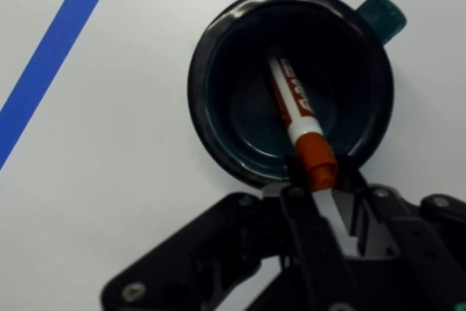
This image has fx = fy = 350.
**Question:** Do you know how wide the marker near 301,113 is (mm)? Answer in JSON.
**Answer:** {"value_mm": 17}

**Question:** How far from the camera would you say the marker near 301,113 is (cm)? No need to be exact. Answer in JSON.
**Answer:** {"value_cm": 19}

